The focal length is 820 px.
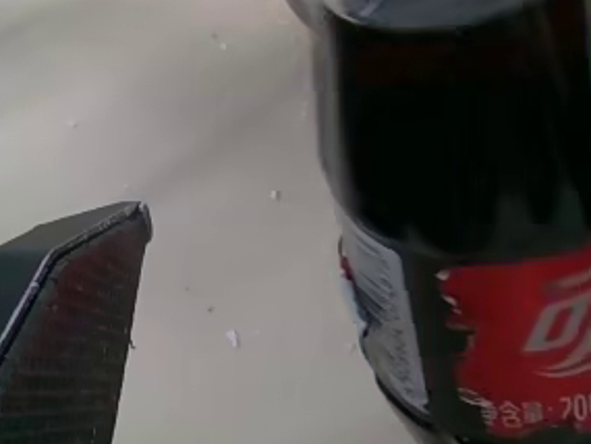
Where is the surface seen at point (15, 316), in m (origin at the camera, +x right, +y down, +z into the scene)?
(-0.023, 0.008, 0.069)

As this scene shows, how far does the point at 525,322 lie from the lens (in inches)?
3.73

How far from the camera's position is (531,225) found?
0.088m

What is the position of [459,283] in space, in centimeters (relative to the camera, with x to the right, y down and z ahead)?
(1.9, 0.7, 9.4)

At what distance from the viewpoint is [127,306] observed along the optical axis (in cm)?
9.3

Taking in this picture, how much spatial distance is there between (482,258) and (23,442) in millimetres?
51

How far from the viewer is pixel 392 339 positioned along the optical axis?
0.354 feet

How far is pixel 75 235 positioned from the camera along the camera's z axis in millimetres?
84

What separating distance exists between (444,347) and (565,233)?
0.022 meters

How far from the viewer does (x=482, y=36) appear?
0.082 metres

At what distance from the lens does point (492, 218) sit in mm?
88

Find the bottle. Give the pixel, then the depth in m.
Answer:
(531, 256), 0.090 m

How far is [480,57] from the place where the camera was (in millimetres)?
83
